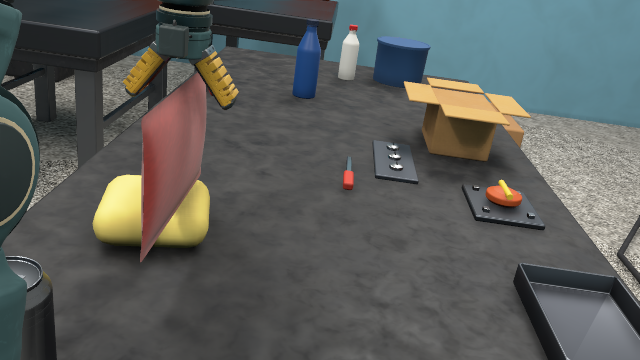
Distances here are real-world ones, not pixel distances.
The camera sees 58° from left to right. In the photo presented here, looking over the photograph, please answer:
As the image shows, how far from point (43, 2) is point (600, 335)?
2.81m

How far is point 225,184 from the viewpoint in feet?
3.47

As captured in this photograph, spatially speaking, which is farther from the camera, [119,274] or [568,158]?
[568,158]

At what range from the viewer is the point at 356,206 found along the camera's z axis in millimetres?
1044

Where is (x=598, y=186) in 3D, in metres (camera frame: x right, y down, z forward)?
(1.851, 0.043, 3.825)

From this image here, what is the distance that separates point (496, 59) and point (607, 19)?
1.00 meters

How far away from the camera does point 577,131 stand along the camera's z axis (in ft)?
16.59

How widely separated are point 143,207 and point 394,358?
349 millimetres

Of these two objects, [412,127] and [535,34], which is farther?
[535,34]

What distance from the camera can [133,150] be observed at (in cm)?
114.7

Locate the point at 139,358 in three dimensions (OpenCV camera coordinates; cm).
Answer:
(-19.4, 19.2, 62.0)

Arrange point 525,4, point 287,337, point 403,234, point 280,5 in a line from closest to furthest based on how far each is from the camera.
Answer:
1. point 287,337
2. point 403,234
3. point 280,5
4. point 525,4

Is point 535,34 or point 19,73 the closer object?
point 19,73

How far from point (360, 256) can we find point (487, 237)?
0.26 meters

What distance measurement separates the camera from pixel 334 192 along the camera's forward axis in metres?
1.09

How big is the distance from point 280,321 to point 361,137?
768 mm

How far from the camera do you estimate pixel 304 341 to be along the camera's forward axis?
68.2cm

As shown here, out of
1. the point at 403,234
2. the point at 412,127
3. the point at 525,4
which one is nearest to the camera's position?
the point at 403,234

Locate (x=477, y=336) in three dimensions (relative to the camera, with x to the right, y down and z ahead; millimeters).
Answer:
(201, 200, 735)

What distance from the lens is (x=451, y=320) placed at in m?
0.76

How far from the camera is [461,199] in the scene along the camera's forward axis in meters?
1.14

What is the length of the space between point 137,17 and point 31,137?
2.54 metres

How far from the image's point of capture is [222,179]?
1.07m
